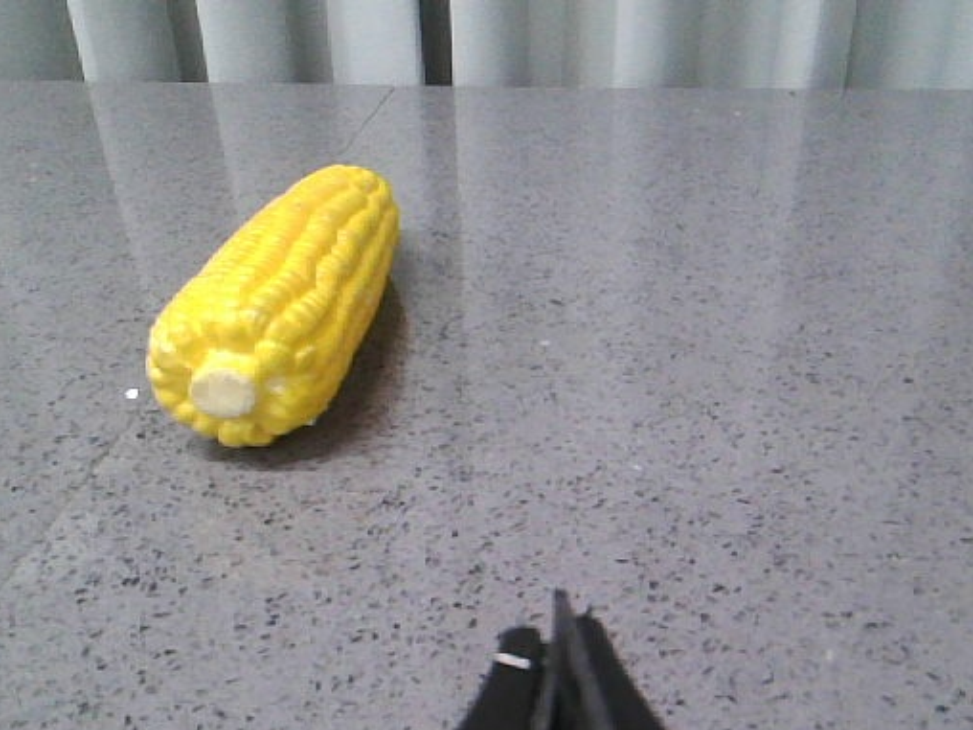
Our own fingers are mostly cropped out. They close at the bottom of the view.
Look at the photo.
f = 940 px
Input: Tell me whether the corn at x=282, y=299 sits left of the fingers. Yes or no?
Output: yes
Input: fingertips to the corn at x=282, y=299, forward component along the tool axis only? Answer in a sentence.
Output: Projected onto the approach axis, the distance from the fingertips to the corn at x=282, y=299 comes to 0.146 metres.
